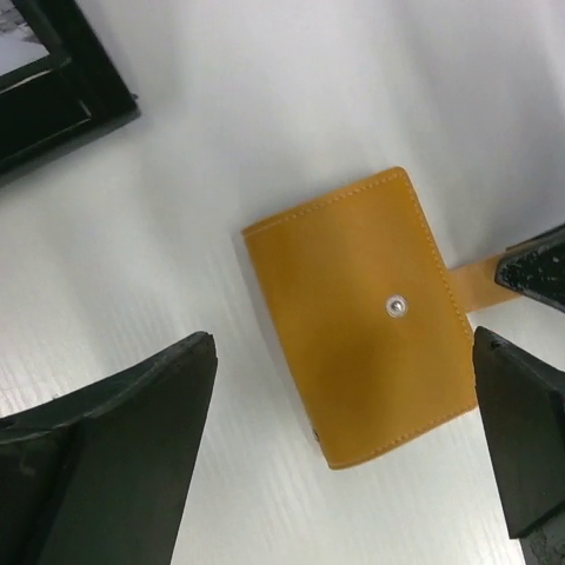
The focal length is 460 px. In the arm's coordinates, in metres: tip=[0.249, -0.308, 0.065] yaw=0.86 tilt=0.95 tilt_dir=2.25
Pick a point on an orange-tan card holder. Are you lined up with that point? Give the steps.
Orange-tan card holder: at (357, 324)
Spot straight below the gripper: (320, 335)
Gap right in the picture ~ 0.016 m
Gap up in the picture ~ 0.004 m
Picture right, in the arm's axes = (cos(yaw), sin(yaw)) = (cos(0.86), sin(0.86)) = (0.652, 0.758)
Picture up, in the arm's axes = (-sin(yaw), cos(yaw)) = (-0.758, 0.652)
Move = gap right * picture right + gap up * picture up = 0.016 * (0.652, 0.758) + 0.004 * (-0.758, 0.652) = (0.007, 0.015) m
Target = tip + move = (0.249, -0.308) + (0.007, 0.015) = (0.256, -0.293) m
Length of the move = sqrt(0.007**2 + 0.015**2) = 0.017 m
Lined up (within 0.02 m)? 0.017 < 0.02, so yes
